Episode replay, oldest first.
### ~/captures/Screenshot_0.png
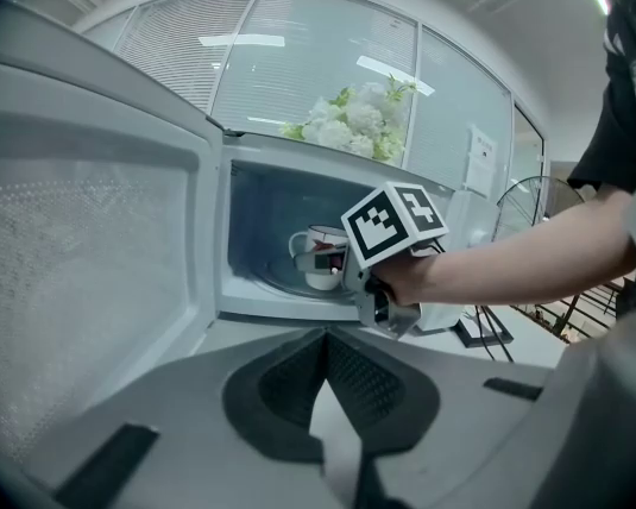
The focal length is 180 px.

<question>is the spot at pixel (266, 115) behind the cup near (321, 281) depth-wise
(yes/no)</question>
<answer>yes</answer>
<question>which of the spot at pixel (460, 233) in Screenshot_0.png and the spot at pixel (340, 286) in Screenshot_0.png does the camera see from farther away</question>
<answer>the spot at pixel (340, 286) in Screenshot_0.png</answer>
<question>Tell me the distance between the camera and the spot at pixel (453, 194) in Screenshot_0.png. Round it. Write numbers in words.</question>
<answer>twenty-three centimetres</answer>
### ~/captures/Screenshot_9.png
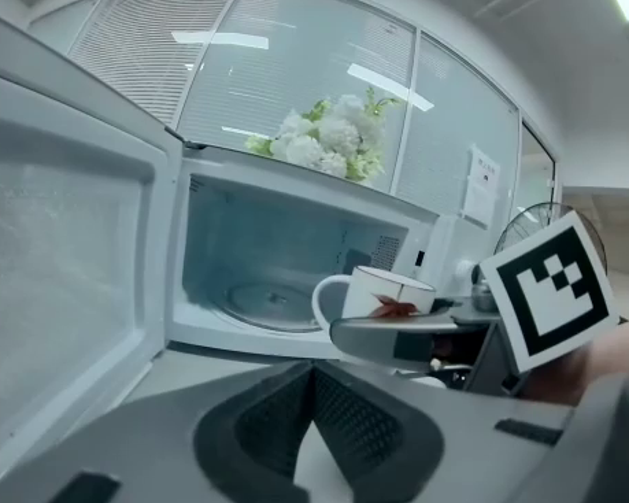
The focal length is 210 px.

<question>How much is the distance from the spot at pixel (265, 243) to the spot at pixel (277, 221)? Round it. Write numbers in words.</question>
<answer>six centimetres</answer>
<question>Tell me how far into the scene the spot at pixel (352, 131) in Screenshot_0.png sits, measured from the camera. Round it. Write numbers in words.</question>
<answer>twenty centimetres</answer>
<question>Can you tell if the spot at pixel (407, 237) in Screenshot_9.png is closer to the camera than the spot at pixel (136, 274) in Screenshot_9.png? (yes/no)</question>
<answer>no</answer>
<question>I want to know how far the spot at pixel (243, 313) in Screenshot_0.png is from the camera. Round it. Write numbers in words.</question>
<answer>twenty-four centimetres</answer>
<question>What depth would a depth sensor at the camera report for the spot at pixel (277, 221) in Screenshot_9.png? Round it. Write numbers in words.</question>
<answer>forty-seven centimetres</answer>
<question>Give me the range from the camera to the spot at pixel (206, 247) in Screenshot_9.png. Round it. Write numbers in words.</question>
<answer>thirty-eight centimetres</answer>
